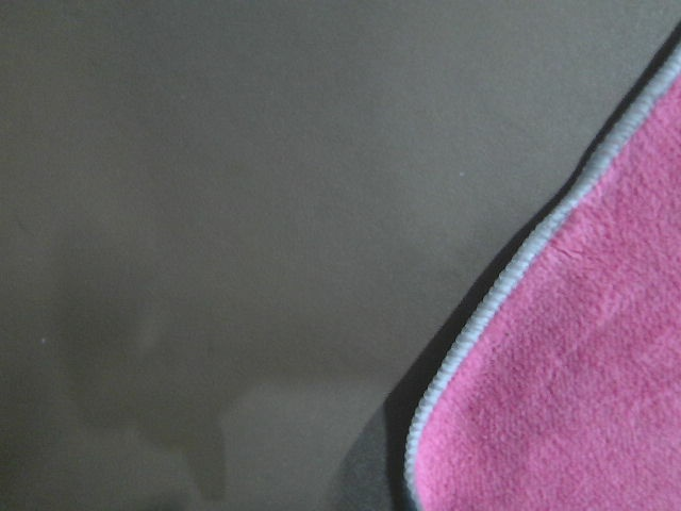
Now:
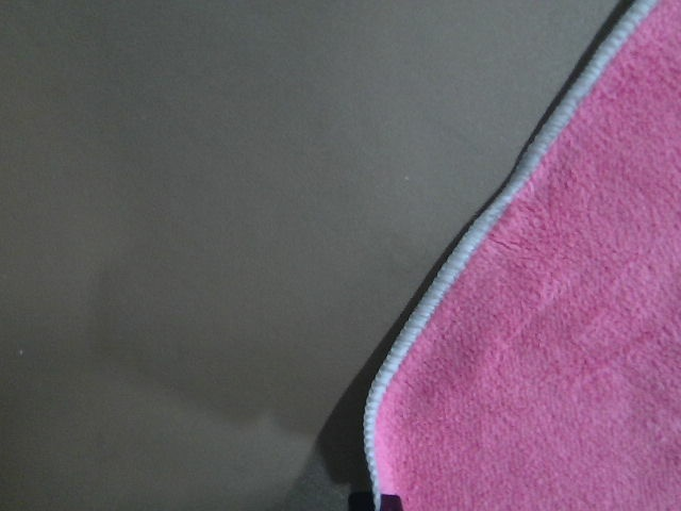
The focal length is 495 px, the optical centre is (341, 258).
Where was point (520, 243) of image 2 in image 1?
[583, 252]
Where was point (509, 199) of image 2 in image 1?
[575, 204]
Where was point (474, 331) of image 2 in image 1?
[526, 345]
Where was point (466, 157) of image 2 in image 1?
[528, 154]
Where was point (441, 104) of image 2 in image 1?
[503, 96]
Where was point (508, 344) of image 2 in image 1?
[562, 360]
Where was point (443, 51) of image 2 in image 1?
[508, 38]
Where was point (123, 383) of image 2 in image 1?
[147, 379]
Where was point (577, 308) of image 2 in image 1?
[640, 325]
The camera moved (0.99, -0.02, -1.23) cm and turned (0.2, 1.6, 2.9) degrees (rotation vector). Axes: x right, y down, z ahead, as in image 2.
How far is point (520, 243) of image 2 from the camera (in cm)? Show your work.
Same point in image 1: (583, 252)
Lens distortion: small
Without the rotation = (583, 252) rotated by (-0.2, -1.6, -2.9) degrees = (566, 242)
Disparity in x = 566 - 520 = 46 px
Pixels from centre = 566 - 341 = 225 px
Depth = (focal length * move right - pixels from centre * move ahead) / disparity = (495 * 0.99 - 225 * (-1.23)) / 46 = (490.05 - (-276.75)) / 46 = 766.8 / 46 = 16.7 cm
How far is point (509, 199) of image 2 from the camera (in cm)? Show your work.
Same point in image 1: (575, 204)
Lens distortion: small
Without the rotation = (575, 204) rotated by (-0.2, -1.6, -2.9) degrees = (555, 195)
Disparity in x = 555 - 509 = 46 px
Pixels from centre = 555 - 341 = 214 px
Depth = (focal length * move right - pixels from centre * move ahead) / disparity = (495 * 0.99 - 214 * (-1.23)) / 46 = (490.05 - (-263.22)) / 46 = 753.27 / 46 = 16.4 cm
